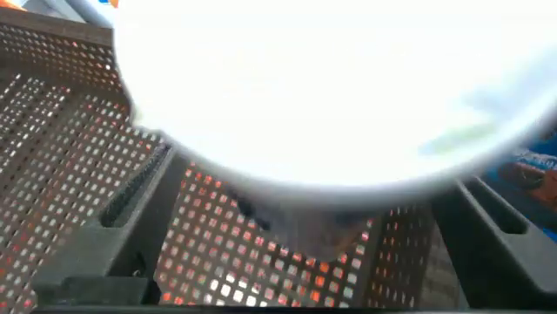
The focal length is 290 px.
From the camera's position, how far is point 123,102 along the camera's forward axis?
0.327 meters

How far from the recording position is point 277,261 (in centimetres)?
24.6

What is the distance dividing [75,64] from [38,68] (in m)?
0.083

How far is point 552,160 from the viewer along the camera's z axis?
38.4 cm

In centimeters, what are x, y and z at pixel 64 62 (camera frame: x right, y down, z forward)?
(-23.8, -11.0, 31.4)

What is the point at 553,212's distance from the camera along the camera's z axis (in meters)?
0.402

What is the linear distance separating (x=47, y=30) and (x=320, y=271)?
35.5cm

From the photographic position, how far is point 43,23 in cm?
29.2

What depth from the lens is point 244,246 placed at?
255 mm

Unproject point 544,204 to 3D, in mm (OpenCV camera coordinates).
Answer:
(386, 63, 408)

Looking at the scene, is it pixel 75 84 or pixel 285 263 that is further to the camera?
pixel 75 84

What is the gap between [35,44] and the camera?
1.017ft

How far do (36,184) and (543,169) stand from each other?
2.104ft

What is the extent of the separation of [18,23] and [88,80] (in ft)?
0.265

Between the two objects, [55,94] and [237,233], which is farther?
[55,94]

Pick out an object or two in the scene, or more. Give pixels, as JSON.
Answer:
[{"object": "white lid", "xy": [331, 87]}]

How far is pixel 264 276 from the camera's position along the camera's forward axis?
0.798ft
